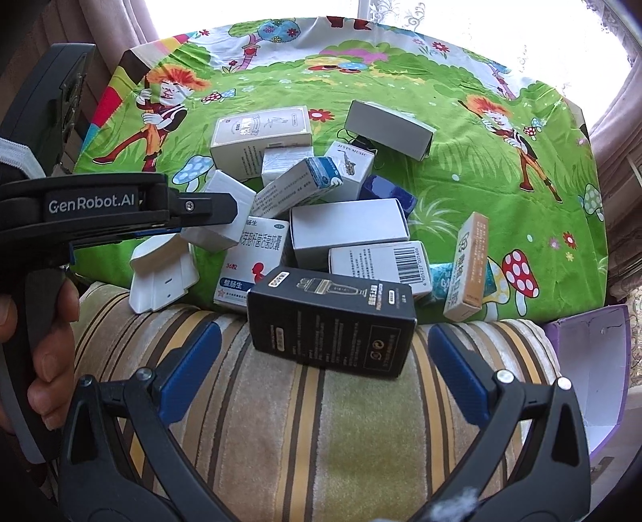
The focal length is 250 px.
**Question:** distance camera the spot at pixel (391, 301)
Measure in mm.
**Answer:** 117 mm, roughly.

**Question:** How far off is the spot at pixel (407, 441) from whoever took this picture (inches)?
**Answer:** Depth: 3.4 in.

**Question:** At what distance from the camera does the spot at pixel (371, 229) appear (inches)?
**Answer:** About 6.8 in from the camera.

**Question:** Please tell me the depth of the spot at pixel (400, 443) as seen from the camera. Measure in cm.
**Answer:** It's roughly 8.7 cm from the lens.

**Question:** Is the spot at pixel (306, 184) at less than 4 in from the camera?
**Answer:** no

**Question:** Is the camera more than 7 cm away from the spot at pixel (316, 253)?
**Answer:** yes

